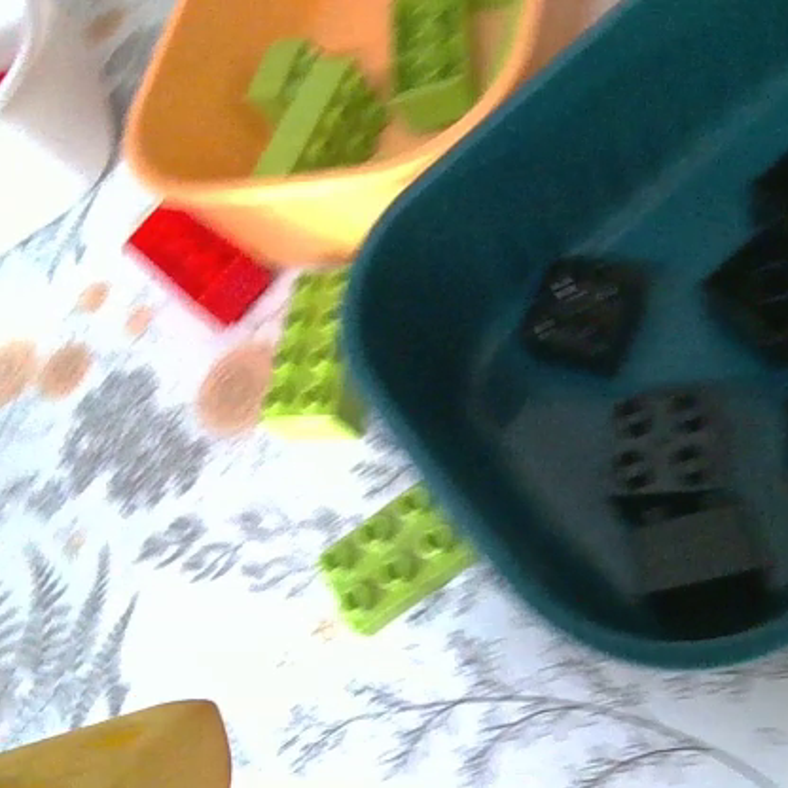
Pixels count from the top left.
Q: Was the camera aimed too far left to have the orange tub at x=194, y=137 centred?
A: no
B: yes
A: A
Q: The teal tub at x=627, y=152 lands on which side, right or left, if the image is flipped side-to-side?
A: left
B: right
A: A
